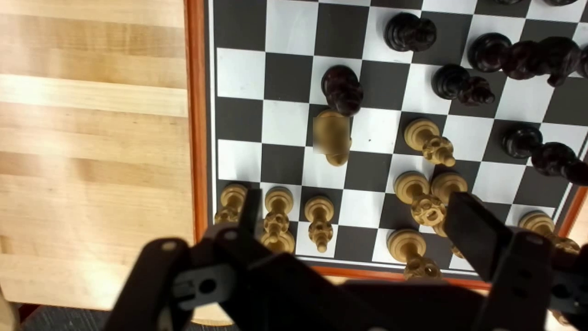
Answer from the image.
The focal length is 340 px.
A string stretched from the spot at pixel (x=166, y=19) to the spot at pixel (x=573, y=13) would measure 320 mm.
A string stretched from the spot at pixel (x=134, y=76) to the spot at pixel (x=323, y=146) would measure 189 mm.
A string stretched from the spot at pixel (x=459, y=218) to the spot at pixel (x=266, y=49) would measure 197 mm.
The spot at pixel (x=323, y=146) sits 243 mm from the camera.
